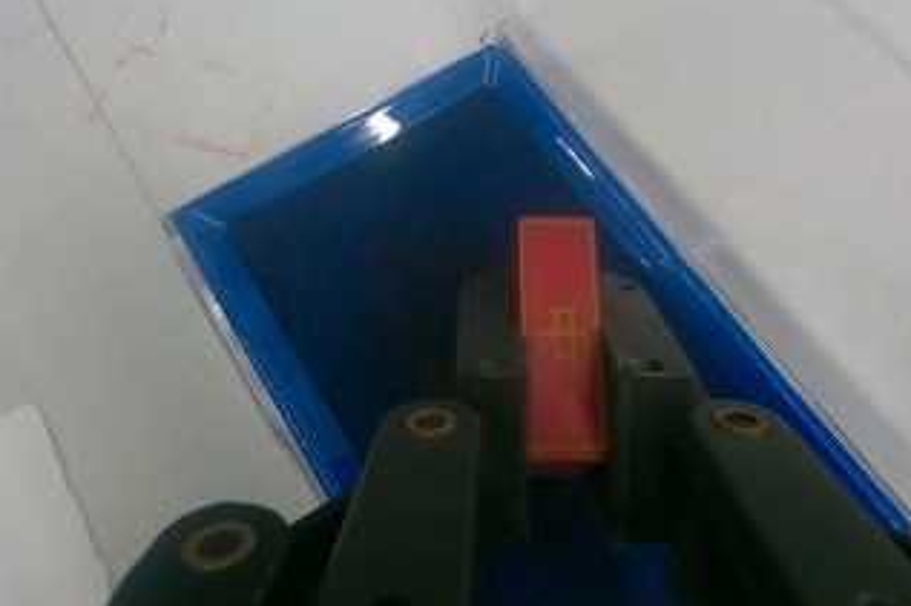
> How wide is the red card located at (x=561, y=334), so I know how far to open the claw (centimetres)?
1.1 cm or so.
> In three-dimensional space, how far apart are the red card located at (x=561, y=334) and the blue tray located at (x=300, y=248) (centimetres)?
I'd say 6.3 cm.
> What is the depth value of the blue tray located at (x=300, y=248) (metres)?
It's roughly 0.126 m from the lens.
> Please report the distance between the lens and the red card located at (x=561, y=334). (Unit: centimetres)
The camera is 8.8 cm from the red card located at (x=561, y=334).
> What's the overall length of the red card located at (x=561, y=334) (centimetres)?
Maybe 3.7 cm.
